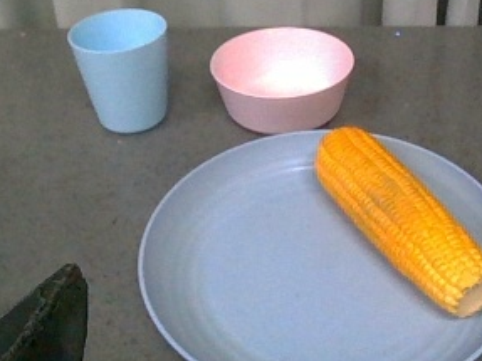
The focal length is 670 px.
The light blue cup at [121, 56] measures 6.7cm across.
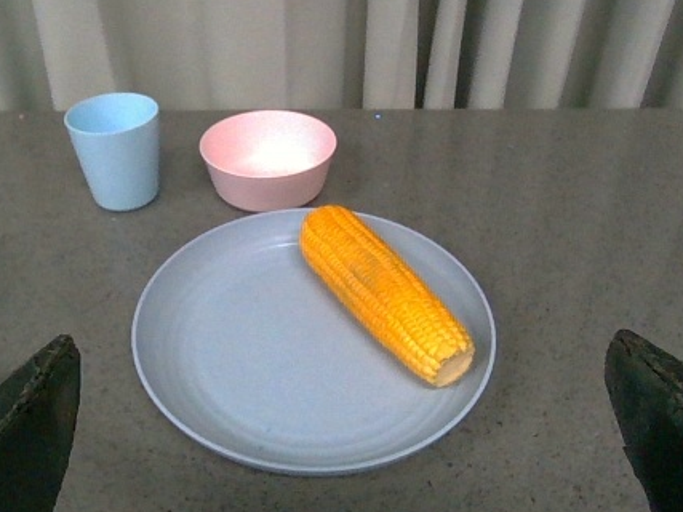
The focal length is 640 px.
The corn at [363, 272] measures 4.5cm across.
